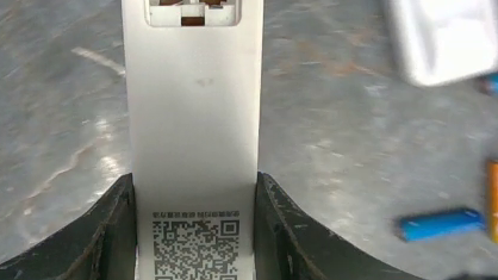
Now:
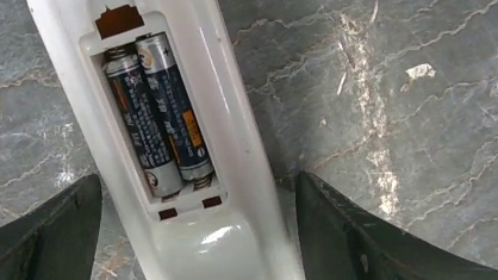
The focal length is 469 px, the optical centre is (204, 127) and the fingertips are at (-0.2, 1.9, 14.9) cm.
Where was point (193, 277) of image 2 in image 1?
[443, 12]
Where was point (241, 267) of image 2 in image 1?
[477, 4]
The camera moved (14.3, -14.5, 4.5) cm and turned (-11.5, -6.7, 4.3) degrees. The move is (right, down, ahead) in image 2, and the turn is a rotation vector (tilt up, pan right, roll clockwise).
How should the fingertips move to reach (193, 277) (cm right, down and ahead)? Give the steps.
Match in image 1: (443, 12)
Lens distortion: small
Corrected for the turn = (443, 12) rotated by (11.5, 6.7, -4.3) degrees = (526, -131)
Shift in y = -131 - 277 = -408 px
Pixels from centre = -131 - 127 = -258 px
Depth = (focal length * move down - pixels from centre * move ahead) / shift = (469 * (-14.5) - (-258) * 4.5) / (-408) = (-6800.5 - (-1161)) / (-408) = -5639.5 / (-408) = 13.8 cm
Right of the camera = (x - centre x) * depth / focal length = (193 - 204) * 13.8 / 469 = -0.3 cm
Down from the camera = (y - centre y) * depth / focal length = (277 - 127) * 13.8 / 469 = 4.4 cm
Offset = (right, down, depth) - fingertips = (-0.3, 4.4, 13.8) - (-0.2, 1.9, 14.9) = (-0.1, 2.5, -1.1) cm
Is that point where the fingertips would close? maybe
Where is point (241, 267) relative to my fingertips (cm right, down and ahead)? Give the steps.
Match in image 1: (477, 4)
Lens distortion: small
Corrected for the turn = (477, 4) rotated by (11.5, 6.7, -4.3) degrees = (569, -146)
Shift in y = -146 - 267 = -413 px
Pixels from centre = -146 - 127 = -273 px
Depth = (focal length * move down - pixels from centre * move ahead) / shift = (469 * (-14.5) - (-273) * 4.5) / (-413) = (-6800.5 - (-1228.5)) / (-413) = -5572 / (-413) = 13.5 cm
Right of the camera = (x - centre x) * depth / focal length = (241 - 204) * 13.5 / 469 = 1.1 cm
Down from the camera = (y - centre y) * depth / focal length = (267 - 127) * 13.5 / 469 = 4.0 cm
Offset = (right, down, depth) - fingertips = (1.1, 4.0, 13.5) - (-0.2, 1.9, 14.9) = (1.3, 2.1, -1.4) cm
Is that point where the fingertips would close? maybe
